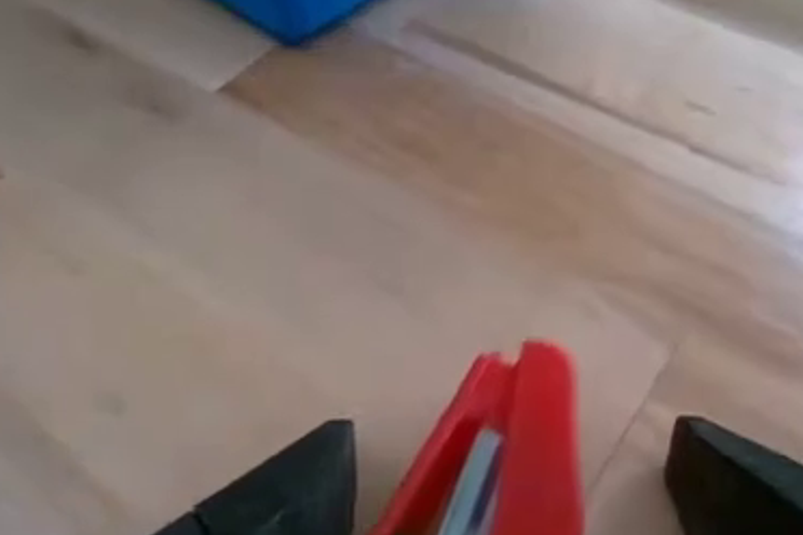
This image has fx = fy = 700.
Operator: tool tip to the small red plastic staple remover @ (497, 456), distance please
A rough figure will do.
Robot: 1 centimeter
